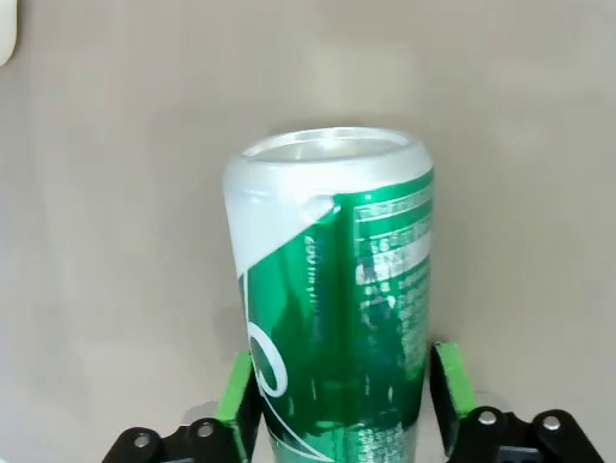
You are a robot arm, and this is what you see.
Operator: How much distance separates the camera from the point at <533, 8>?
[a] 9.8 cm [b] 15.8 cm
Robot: [a]
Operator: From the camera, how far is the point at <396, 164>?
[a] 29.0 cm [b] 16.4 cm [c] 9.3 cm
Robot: [c]
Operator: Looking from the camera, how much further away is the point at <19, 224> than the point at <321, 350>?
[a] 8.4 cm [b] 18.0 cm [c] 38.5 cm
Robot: [a]
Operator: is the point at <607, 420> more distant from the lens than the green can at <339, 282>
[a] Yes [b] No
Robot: [a]
